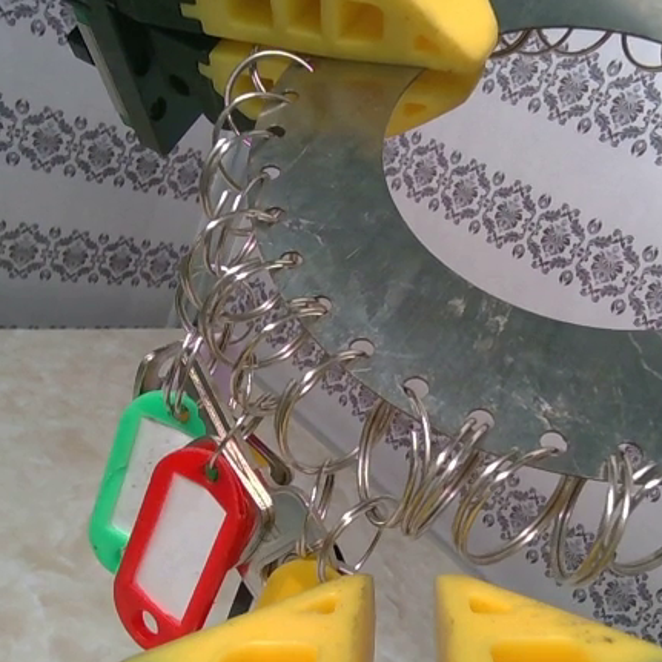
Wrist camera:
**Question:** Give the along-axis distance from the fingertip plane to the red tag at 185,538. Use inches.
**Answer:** Counting only the direction the gripper points, the red tag at 185,538 is ahead of the jaw tips by 0.9 in.

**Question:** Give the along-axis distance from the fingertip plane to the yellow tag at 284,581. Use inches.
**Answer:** Counting only the direction the gripper points, the yellow tag at 284,581 is ahead of the jaw tips by 0.4 in.

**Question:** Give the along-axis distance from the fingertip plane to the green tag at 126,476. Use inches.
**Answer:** Counting only the direction the gripper points, the green tag at 126,476 is ahead of the jaw tips by 1.3 in.

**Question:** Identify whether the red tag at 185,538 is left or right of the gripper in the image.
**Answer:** Compared with the jaws, the red tag at 185,538 is off to the left.

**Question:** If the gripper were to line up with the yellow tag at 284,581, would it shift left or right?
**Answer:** Horizontally, the yellow tag at 284,581 is offset from the gripper to the left.

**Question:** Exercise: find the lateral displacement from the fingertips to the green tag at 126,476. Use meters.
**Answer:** The arm's lateral step to align the jaws with the green tag at 126,476 is 0.057 m left.

